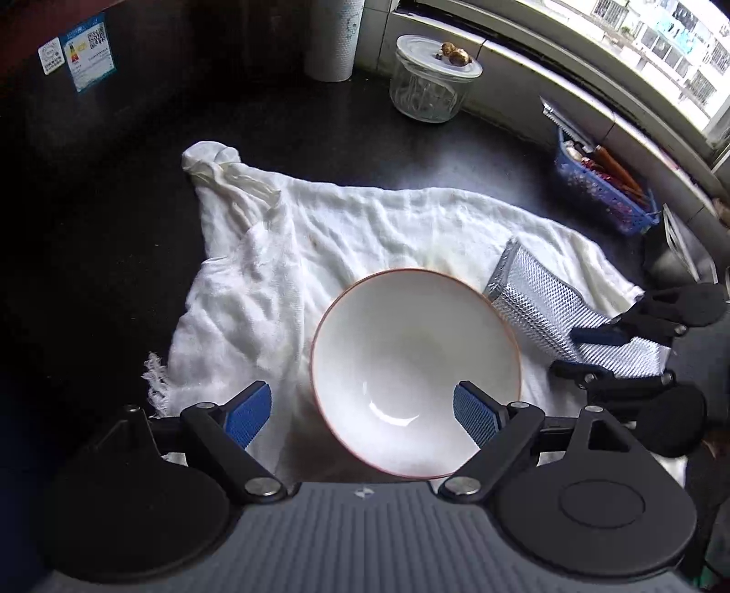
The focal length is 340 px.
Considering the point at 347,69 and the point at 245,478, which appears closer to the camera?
the point at 245,478

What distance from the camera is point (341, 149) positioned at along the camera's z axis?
0.318m

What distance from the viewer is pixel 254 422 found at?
4.74 inches

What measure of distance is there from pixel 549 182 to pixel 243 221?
0.351 meters

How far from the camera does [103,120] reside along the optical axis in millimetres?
220

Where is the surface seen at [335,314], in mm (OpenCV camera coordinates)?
(-15, 8, 175)

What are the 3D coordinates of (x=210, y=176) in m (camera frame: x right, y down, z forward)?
(-0.136, -0.110, 0.264)

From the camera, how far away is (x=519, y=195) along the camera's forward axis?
0.334 meters

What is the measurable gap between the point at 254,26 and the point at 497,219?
1.380 ft

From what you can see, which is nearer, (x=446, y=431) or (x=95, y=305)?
(x=446, y=431)

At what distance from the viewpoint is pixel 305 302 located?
230 mm

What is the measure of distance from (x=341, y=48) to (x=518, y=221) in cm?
30.5

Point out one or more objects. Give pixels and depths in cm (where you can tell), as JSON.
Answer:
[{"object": "blue basket", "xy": [602, 192], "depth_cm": 30.7}, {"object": "curved grey sill", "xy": [593, 105], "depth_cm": 30.7}, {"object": "window", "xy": [661, 41]}, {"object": "lidded glass jar", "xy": [431, 77]}, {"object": "white paper towel roll", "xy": [329, 41], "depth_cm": 33.0}]

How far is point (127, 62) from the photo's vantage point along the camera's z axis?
0.201m

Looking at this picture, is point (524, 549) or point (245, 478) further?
point (245, 478)

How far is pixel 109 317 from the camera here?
0.672 feet

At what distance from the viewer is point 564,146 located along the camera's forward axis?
1.010 feet
